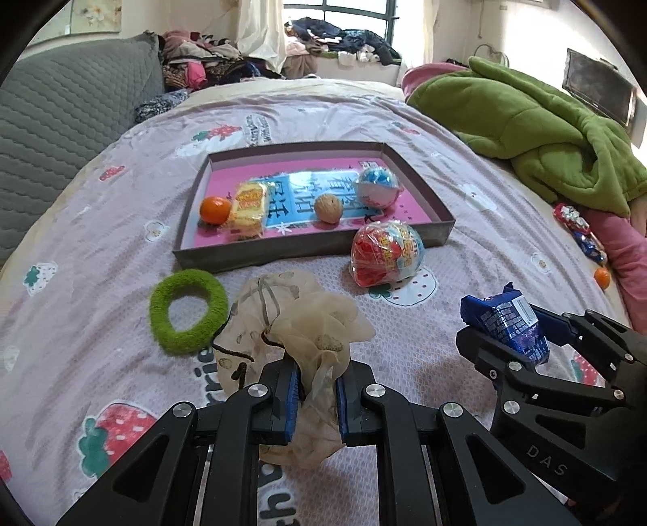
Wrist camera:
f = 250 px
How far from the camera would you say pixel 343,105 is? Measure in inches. 24.4
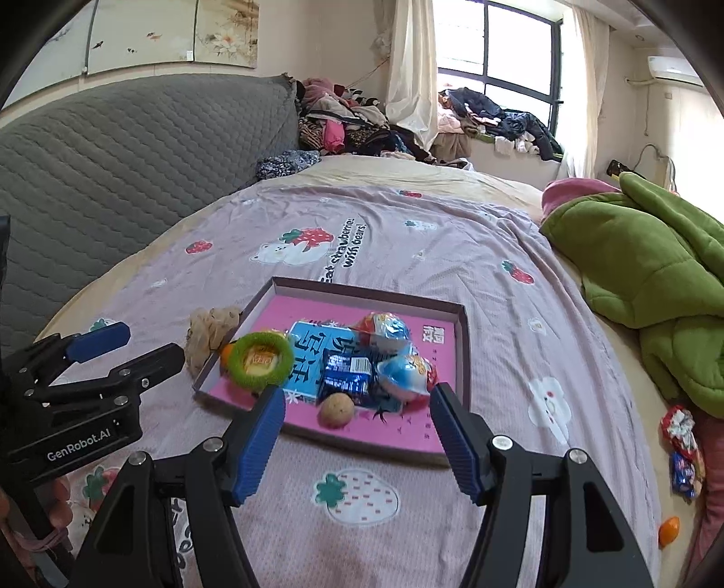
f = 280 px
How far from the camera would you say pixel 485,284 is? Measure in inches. 18.3
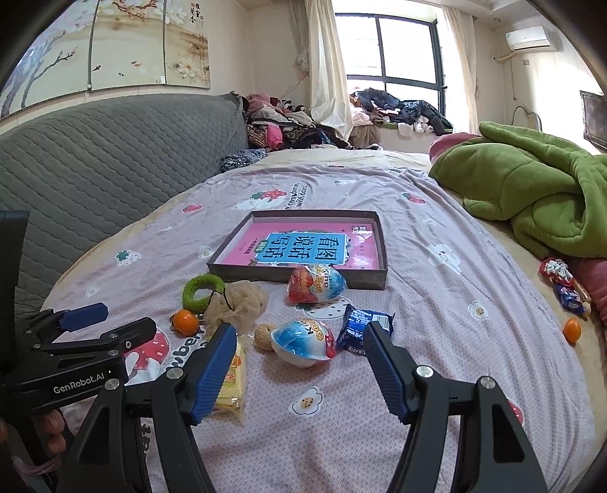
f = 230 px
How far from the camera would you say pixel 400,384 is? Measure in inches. 2.7
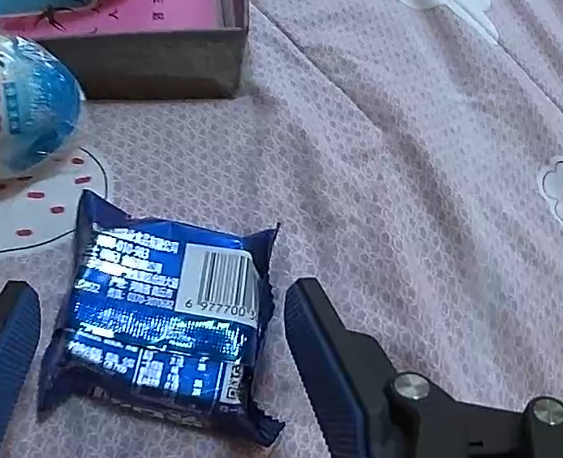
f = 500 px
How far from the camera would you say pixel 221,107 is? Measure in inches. 7.6
